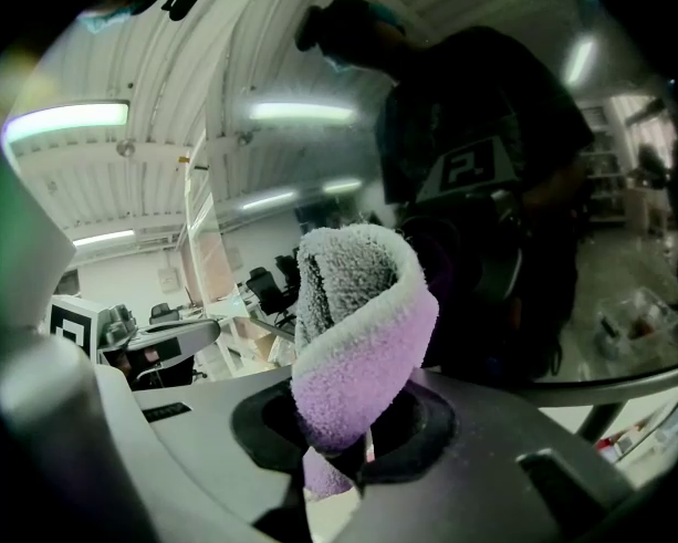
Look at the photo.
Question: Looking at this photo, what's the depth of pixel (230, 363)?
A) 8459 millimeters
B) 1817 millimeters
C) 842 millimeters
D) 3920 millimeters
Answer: C

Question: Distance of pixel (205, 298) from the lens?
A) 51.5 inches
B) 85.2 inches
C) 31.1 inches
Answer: C

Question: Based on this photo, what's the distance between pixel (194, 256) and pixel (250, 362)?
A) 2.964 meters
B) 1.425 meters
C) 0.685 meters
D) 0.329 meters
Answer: C

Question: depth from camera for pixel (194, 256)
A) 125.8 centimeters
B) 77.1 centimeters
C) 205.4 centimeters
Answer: B

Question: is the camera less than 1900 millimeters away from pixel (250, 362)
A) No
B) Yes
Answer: B

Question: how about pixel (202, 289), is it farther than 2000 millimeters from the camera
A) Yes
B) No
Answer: B

